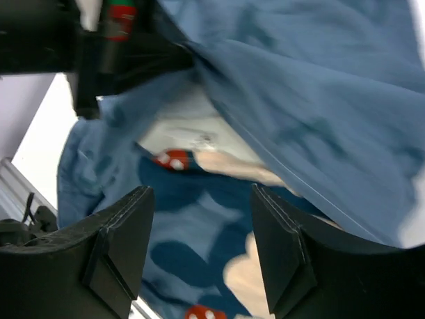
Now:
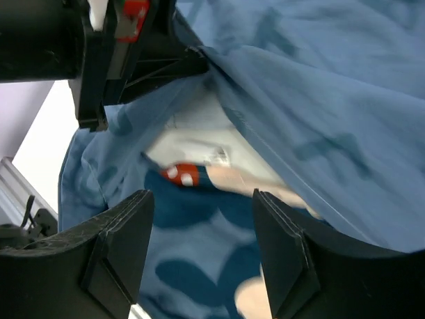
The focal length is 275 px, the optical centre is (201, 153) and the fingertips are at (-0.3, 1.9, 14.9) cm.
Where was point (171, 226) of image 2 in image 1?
[162, 209]
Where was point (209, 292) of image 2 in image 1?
[200, 272]
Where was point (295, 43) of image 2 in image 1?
[274, 35]
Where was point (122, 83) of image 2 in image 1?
[115, 76]
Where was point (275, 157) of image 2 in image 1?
[255, 141]
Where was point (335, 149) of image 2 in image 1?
[311, 133]
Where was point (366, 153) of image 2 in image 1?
[340, 136]
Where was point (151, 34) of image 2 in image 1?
[138, 34]
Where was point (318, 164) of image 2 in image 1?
[296, 148]
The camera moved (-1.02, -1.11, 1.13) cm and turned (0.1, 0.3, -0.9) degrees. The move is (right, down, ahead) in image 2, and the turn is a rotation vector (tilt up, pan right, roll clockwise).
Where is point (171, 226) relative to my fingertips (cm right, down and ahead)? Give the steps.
Same point in image 1: (162, 209)
Lens distortion: small
Without the rotation = (162, 209) rotated by (-0.1, -0.3, 0.9) degrees = (160, 209)
Disparity in y = 209 - 226 = -17 px
Pixels from centre = 209 - 153 = 56 px
Depth = (focal length * move down - pixels from centre * move ahead) / disparity = (275 * (-1.11) - 56 * 1.13) / (-17) = (-305.25 - 63.28) / (-17) = -368.53 / (-17) = 21.7 cm
Right of the camera = (x - centre x) * depth / focal length = (171 - 201) * 21.7 / 275 = -2.4 cm
Down from the camera = (y - centre y) * depth / focal length = (226 - 153) * 21.7 / 275 = 5.8 cm
From the fingertips = (right, down, depth) - fingertips = (-2.4, 5.8, 21.7) - (-0.3, 1.9, 14.9) = (-2.1, 3.9, 6.8) cm
Between the fingers? no
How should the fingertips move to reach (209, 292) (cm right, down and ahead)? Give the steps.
Same point in image 1: (200, 272)
Lens distortion: small
Without the rotation = (200, 272) rotated by (-0.1, -0.3, 0.9) degrees = (197, 273)
Disparity in y = 273 - 292 = -19 px
Pixels from centre = 273 - 153 = 120 px
Depth = (focal length * move down - pixels from centre * move ahead) / disparity = (275 * (-1.11) - 120 * 1.13) / (-19) = (-305.25 - 135.6) / (-19) = -440.85 / (-19) = 23.2 cm
Right of the camera = (x - centre x) * depth / focal length = (209 - 201) * 23.2 / 275 = 0.7 cm
Down from the camera = (y - centre y) * depth / focal length = (292 - 153) * 23.2 / 275 = 11.7 cm
From the fingertips = (right, down, depth) - fingertips = (0.7, 11.7, 23.2) - (-0.3, 1.9, 14.9) = (1.0, 9.8, 8.3) cm
Between the fingers? no
